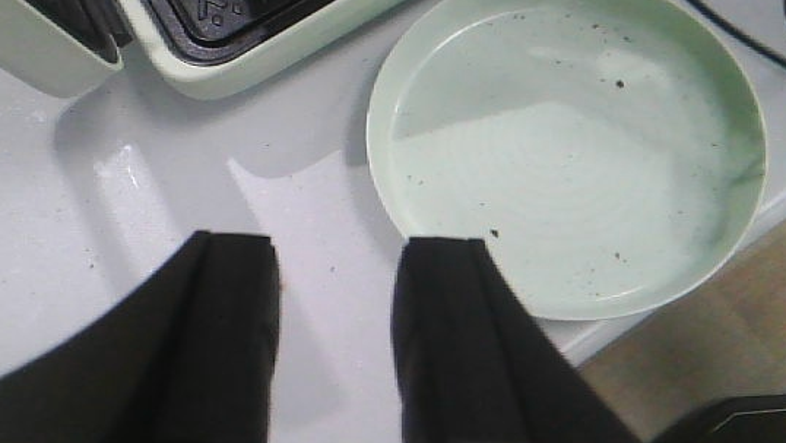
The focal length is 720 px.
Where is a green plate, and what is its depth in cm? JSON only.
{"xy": [571, 138], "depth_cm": 36.3}
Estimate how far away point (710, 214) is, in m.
0.34
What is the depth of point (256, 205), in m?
0.38
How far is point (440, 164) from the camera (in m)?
0.37
